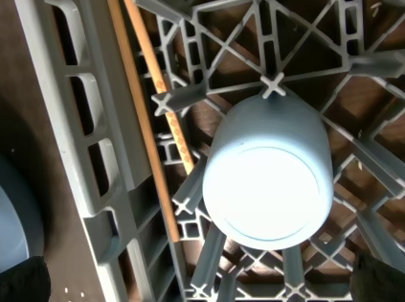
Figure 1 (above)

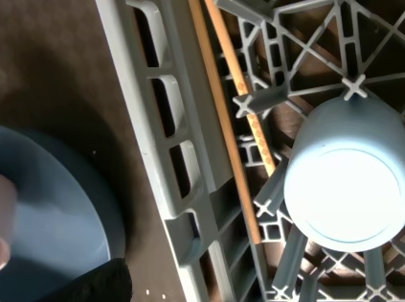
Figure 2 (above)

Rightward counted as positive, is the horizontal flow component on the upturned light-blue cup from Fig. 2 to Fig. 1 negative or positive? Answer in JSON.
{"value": "negative"}

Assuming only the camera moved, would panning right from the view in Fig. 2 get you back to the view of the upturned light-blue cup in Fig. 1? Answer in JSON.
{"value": "yes"}

